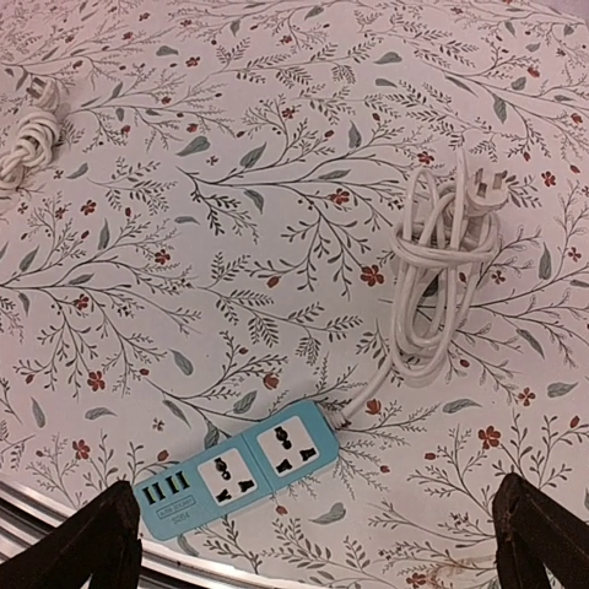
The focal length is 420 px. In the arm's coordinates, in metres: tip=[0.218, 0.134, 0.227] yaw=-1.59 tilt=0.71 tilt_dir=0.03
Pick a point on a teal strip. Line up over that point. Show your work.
Teal strip: pixel (238, 466)
Going straight down, the gripper lands at: (326, 444)
Gap right in the image ~ -0.062 m
Gap up in the image ~ -0.016 m
Image right, in the arm's axes = (cos(yaw), sin(yaw)) = (cos(-1.59), sin(-1.59)) = (-0.019, -1.000)
Image up, in the arm's axes = (-sin(yaw), cos(yaw)) = (1.000, -0.019)
Move = gap right * image right + gap up * image up = -0.062 * (-0.019, -1.000) + (-0.016) * (1.000, -0.019) = (-0.015, 0.062) m
Target = tip + move = (0.218, 0.134) + (-0.015, 0.062) = (0.203, 0.196) m
Length of the move = sqrt((-0.015)**2 + 0.062**2) = 0.064 m
Lined up before the move (within 0.02 m)? 0.064 >= 0.02, so no
